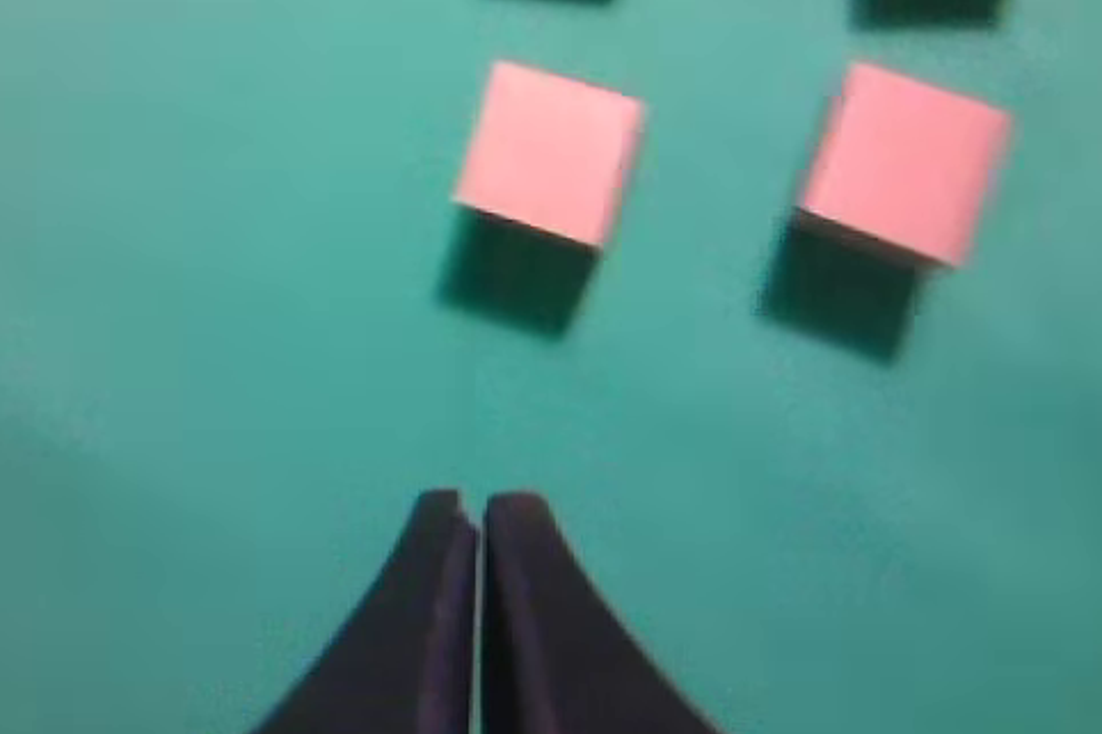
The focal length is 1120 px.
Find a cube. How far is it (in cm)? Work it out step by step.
Pixel: (899, 177)
Endpoints: (823, 138), (983, 194)
Size in the image = sqrt((983 - 823)^2 + (194 - 138)^2) = 170 px
Physical size: about 3.1 cm
Distance = focal length * physical size / size in the image = 1120 * 3.1 / 170 = 20.4 cm
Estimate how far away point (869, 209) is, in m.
0.217
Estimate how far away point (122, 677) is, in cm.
25.5
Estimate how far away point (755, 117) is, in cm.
24.7
